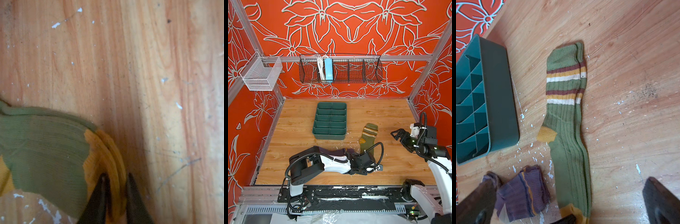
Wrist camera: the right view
What's the sideways correction so the jaws line up with the purple sock @ (522, 196)?
(a) left by 115 millimetres
(b) right by 115 millimetres
Answer: a
Determine the axial distance between the fingertips and the purple sock @ (522, 196).
(a) 126 millimetres
(b) 178 millimetres
Answer: b
What forward advance puts the fingertips level with the dark green divided tray @ (498, 97)?
(a) 297 millimetres
(b) 135 millimetres
Answer: a
Should the jaws be shifted right to match up with the dark green divided tray @ (498, 97)?
(a) Yes
(b) No
Answer: b
